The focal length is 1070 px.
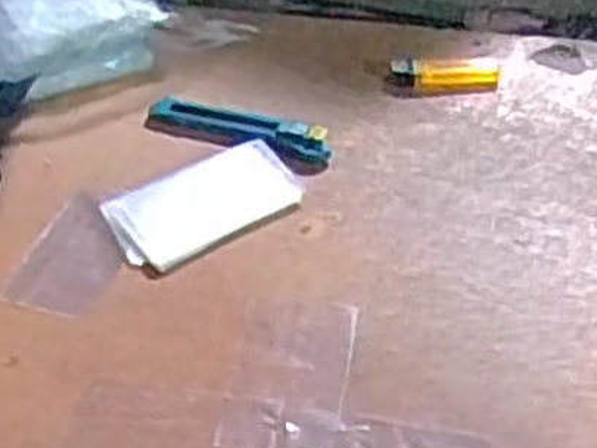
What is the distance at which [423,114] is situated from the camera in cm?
79.1

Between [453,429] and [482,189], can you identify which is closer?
[453,429]

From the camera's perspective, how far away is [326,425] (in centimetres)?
58.5

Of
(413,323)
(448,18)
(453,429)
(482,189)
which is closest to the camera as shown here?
(453,429)

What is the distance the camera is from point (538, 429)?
58.1 centimetres

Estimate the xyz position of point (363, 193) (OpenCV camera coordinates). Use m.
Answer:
(0.043, -0.021, 0.722)

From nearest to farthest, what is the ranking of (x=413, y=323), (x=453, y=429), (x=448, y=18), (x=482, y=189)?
(x=453, y=429), (x=413, y=323), (x=482, y=189), (x=448, y=18)

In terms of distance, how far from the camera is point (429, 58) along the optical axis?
0.841 m

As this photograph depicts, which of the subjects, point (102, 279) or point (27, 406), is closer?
point (27, 406)

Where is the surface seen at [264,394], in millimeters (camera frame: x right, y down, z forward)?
(-19, 93, 602)

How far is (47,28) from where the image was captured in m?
0.808

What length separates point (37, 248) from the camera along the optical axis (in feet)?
2.266

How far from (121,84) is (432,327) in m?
0.330

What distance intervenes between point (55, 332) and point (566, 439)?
11.54 inches

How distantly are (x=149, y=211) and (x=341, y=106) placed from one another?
0.183m

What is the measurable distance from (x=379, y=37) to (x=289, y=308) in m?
0.324

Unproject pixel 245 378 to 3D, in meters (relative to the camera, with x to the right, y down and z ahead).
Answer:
(-0.030, 0.085, 0.609)

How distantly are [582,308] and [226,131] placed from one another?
28.2 centimetres

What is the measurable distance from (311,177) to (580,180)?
0.585 feet

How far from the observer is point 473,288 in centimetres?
66.1

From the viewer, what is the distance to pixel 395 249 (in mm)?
684

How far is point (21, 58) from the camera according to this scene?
799 mm

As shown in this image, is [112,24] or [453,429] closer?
[453,429]
